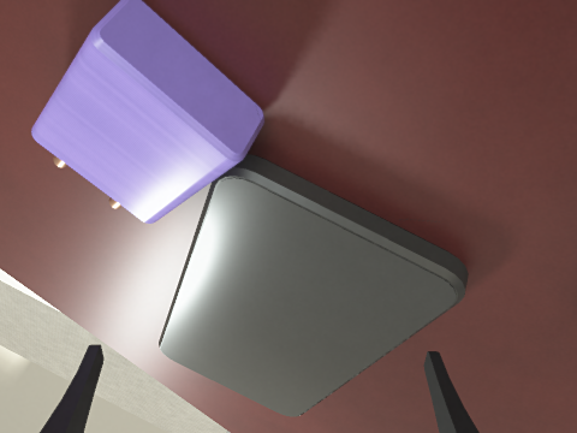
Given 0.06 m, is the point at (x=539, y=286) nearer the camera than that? No
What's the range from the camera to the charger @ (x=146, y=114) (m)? 0.116
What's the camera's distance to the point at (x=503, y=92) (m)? 0.104
